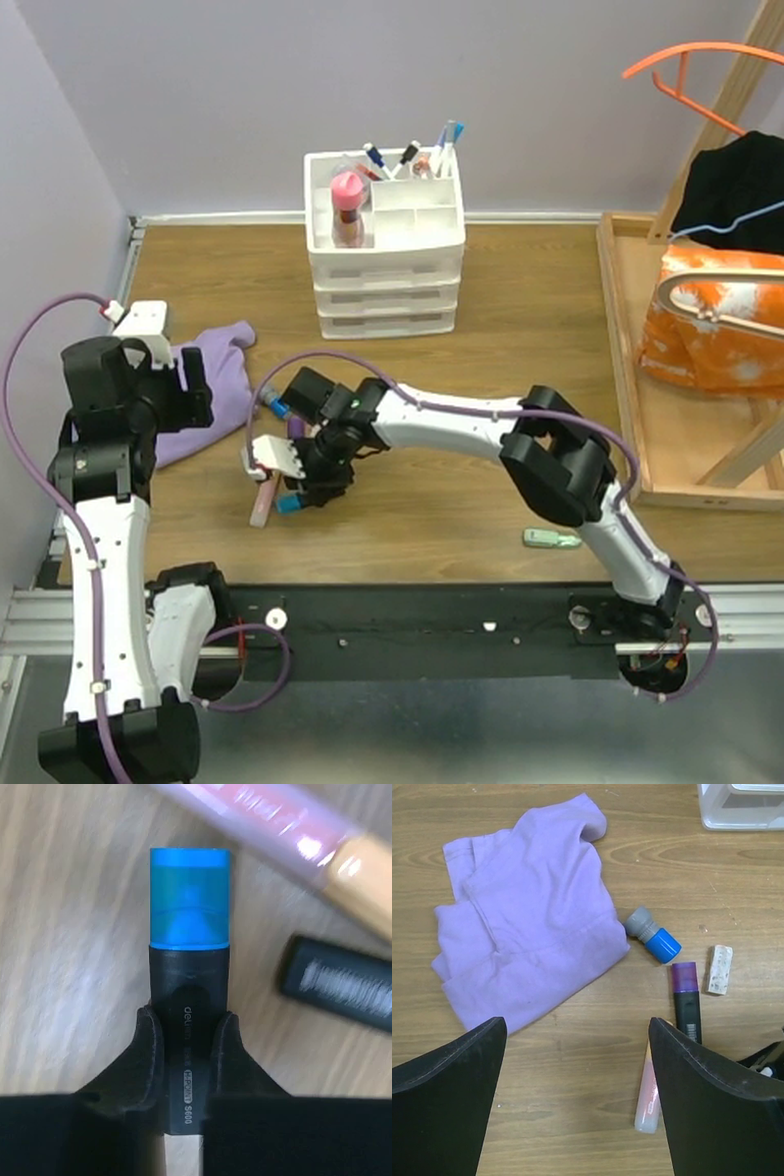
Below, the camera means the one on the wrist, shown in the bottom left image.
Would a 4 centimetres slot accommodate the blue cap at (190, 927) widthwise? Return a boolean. True
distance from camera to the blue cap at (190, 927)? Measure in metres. 0.124 metres.
